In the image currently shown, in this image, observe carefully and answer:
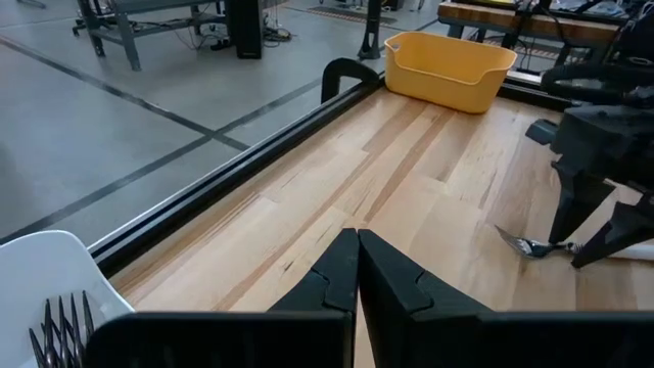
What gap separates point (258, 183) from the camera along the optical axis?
362 mm

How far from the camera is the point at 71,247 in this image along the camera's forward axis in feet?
0.61

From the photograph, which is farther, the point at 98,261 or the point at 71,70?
the point at 71,70

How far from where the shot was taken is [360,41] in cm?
408.6

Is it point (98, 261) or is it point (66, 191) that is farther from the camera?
point (66, 191)

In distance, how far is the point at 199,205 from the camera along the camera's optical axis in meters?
0.32

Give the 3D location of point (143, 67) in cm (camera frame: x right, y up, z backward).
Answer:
(-172.2, 110.4, -304.7)

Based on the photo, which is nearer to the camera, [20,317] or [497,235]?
[20,317]

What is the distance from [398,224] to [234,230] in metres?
0.16

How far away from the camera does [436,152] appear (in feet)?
1.44

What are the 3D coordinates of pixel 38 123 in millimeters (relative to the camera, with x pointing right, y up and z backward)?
(-1938, 425, -2183)

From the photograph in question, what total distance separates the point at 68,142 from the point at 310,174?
228.9 cm

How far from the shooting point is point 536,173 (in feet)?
1.35

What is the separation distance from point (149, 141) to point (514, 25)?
82.07 inches

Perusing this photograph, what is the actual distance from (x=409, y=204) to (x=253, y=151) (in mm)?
185

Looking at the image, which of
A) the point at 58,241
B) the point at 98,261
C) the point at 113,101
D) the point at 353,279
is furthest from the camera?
the point at 113,101

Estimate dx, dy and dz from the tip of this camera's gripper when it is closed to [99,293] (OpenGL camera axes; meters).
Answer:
(-0.145, -0.044, -0.082)

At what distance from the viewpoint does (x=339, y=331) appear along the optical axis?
0.03 m

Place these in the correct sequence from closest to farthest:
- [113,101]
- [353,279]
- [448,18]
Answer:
[353,279]
[448,18]
[113,101]

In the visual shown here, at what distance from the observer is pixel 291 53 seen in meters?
3.63

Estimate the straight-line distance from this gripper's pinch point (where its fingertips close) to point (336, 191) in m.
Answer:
0.25

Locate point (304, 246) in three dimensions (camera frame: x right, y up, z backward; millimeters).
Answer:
(-22, -53, -295)

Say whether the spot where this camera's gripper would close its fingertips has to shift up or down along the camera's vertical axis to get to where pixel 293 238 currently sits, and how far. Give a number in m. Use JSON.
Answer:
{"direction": "down", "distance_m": 0.028}

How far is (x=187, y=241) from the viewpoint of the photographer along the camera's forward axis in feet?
0.95

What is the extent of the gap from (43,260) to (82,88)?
317.4 centimetres

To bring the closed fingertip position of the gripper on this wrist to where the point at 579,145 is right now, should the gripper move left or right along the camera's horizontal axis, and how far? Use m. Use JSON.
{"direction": "right", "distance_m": 0.170}

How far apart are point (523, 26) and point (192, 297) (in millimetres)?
1660
